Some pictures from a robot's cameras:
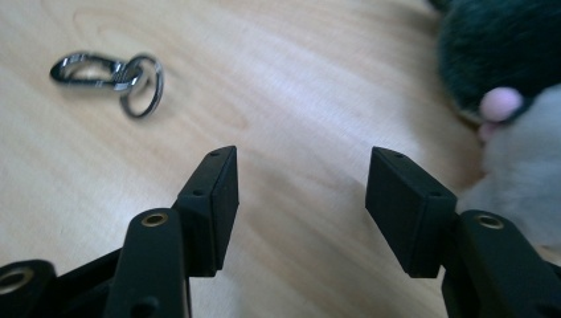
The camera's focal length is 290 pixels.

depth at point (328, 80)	13.2 centimetres
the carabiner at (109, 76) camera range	14.5 centimetres
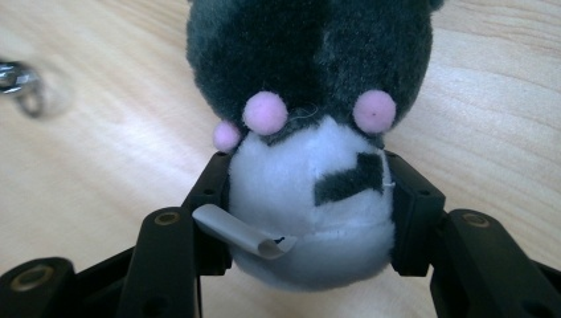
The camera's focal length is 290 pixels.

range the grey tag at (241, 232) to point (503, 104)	13.8 centimetres
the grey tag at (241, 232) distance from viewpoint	7.0 centimetres
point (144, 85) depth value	15.3 centimetres
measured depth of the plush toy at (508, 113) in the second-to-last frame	8.7 centimetres
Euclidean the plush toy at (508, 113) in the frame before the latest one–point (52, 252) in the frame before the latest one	17.6 centimetres
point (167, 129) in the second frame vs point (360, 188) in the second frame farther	point (167, 129) in the second frame
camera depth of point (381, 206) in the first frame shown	8.7 centimetres
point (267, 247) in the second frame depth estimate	7.0 centimetres
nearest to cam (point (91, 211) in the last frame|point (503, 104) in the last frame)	point (503, 104) in the last frame
